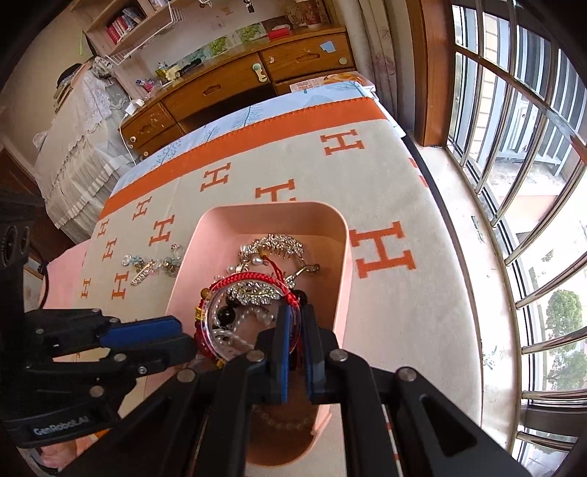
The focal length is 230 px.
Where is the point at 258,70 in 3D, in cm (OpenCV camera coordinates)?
(-14.0, -71.0, 65.3)

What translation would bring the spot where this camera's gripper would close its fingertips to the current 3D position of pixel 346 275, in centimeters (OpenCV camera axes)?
(3.1, -2.2, 0.7)

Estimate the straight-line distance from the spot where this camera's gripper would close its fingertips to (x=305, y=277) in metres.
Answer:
0.05

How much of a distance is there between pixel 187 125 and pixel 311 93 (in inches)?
33.56

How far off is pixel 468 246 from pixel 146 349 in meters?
0.66

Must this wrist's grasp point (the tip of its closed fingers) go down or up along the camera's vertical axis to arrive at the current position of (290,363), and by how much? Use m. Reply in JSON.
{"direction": "down", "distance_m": 0.030}

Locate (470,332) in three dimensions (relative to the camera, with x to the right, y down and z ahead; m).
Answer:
(0.129, 0.058, 0.119)

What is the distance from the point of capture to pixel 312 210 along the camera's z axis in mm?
161

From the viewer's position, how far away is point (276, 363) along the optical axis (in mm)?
76

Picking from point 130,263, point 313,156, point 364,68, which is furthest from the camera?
point 364,68

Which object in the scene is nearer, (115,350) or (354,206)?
(115,350)

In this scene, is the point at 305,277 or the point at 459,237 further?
the point at 459,237

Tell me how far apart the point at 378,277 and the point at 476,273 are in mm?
474

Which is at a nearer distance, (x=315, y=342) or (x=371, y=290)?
(x=315, y=342)

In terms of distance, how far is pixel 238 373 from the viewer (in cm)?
6.9

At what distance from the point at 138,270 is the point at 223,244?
15.8cm

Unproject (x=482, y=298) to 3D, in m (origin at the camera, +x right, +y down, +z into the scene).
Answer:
(0.455, 0.111, 0.393)

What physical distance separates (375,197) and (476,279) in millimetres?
456

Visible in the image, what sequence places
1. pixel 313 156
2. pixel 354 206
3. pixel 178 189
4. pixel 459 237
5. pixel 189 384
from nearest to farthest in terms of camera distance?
pixel 189 384 → pixel 354 206 → pixel 313 156 → pixel 178 189 → pixel 459 237

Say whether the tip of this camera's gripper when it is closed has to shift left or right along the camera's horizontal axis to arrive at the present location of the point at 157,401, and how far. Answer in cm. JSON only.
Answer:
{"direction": "left", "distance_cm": 4.5}

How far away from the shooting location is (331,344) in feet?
0.29

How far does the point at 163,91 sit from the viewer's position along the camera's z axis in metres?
0.74

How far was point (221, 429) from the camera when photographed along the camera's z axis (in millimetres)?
45

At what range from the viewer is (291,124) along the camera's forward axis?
0.964 ft

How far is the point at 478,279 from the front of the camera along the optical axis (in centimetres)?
41.7

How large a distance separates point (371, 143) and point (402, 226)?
0.12 meters

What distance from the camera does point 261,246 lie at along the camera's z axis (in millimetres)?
196
